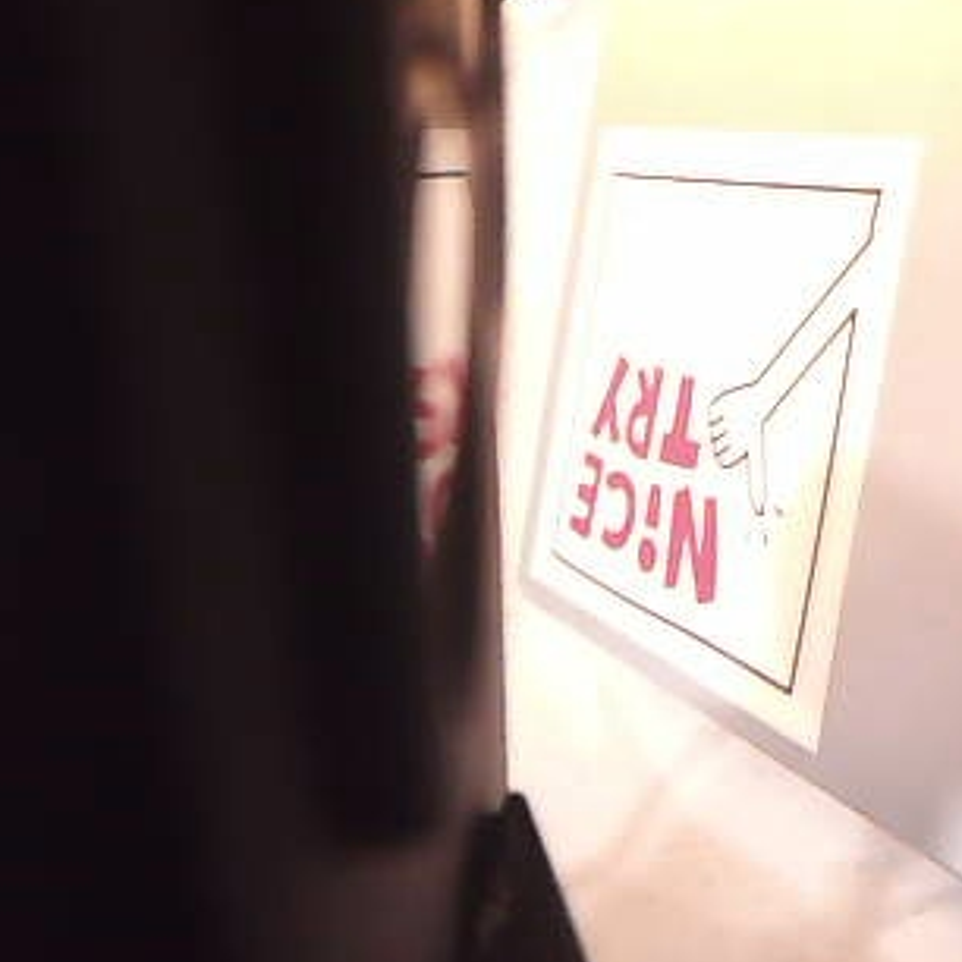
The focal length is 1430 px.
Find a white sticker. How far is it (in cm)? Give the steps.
Position in the image: (718, 385)
Edge pixels: (669, 665), (760, 135)
Apparent size = √((760 - 669)² + (665 - 135)²) = 538 px
Actual size ≈ 9.1 cm
Distance = focal length × actual size / apparent size = 1430 × 9.1 / 538 = 24.2 cm
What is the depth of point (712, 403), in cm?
24.1
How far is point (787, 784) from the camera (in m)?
0.231
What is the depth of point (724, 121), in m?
0.248
